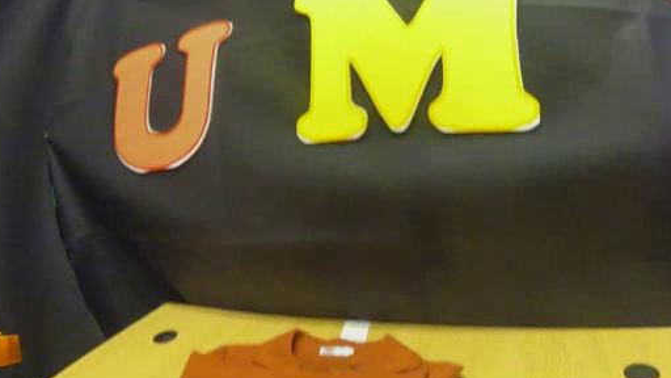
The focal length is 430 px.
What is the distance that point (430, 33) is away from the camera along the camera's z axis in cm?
55.5

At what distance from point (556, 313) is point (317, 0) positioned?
0.694m

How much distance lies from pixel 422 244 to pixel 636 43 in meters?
0.464

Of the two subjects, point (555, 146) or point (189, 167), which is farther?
point (189, 167)

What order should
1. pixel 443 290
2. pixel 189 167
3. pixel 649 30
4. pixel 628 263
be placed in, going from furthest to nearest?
pixel 189 167, pixel 443 290, pixel 628 263, pixel 649 30

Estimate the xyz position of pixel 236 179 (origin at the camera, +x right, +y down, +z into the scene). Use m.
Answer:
(-0.172, -0.024, 0.715)

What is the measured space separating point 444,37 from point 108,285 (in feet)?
3.202

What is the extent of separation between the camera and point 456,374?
1.608ft

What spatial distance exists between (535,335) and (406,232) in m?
0.286

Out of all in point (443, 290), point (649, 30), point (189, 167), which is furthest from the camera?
point (189, 167)

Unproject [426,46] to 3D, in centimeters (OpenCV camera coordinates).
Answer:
(11.3, -23.2, 55.9)

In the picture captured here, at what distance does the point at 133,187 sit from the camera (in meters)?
0.815

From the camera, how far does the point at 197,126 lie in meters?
0.734

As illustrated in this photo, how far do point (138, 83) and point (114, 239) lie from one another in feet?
1.312

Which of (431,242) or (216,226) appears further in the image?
(216,226)

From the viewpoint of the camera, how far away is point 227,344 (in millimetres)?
712

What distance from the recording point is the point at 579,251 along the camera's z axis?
0.528 meters

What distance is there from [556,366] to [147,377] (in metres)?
0.673

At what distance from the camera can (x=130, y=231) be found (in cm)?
86.4

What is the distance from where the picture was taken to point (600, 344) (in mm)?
506

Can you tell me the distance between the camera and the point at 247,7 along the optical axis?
2.226 ft

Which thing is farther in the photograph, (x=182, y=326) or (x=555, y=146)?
(x=182, y=326)

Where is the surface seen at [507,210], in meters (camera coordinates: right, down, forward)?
(0.238, 0.030, 0.549)
